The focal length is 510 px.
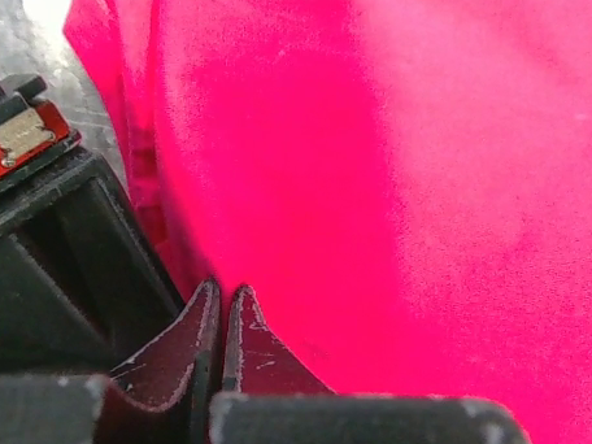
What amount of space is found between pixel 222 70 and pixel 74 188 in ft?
0.254

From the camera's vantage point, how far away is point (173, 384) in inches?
2.92

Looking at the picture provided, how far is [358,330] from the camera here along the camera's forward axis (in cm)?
16.7

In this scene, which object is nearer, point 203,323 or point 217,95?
point 203,323

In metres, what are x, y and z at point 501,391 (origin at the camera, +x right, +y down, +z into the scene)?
(0.066, 0.055, 0.168)

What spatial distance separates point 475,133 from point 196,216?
100mm

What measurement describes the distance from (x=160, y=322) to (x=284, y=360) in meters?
0.058

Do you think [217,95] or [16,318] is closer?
[16,318]

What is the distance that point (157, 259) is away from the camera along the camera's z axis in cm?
13.2

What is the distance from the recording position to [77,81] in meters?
0.180

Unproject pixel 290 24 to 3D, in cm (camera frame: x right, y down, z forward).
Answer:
(-0.2, -6.7, 17.4)

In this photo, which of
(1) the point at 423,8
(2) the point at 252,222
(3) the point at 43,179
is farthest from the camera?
(1) the point at 423,8

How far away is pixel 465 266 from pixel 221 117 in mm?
94

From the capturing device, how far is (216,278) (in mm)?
147

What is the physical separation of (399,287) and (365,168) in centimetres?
4.1

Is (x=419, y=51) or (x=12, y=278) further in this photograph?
(x=419, y=51)

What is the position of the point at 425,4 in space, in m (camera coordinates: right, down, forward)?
(0.045, -0.076, 0.184)

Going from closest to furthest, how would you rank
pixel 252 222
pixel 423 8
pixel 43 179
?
pixel 43 179, pixel 252 222, pixel 423 8

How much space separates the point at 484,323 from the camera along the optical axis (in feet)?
0.563

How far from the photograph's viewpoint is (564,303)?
0.177 metres

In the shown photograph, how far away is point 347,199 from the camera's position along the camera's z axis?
17.2 centimetres

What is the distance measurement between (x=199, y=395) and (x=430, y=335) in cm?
11.4

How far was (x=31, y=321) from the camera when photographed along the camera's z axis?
113 mm
